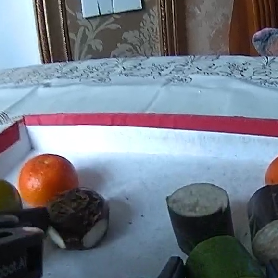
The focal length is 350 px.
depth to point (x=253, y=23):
1.081 metres.
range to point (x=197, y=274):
0.126 metres.
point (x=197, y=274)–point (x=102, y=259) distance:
0.088 metres.
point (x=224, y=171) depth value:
0.257 metres.
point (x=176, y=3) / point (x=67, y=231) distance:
0.994 metres.
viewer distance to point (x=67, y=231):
0.200 metres.
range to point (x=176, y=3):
1.062 metres.
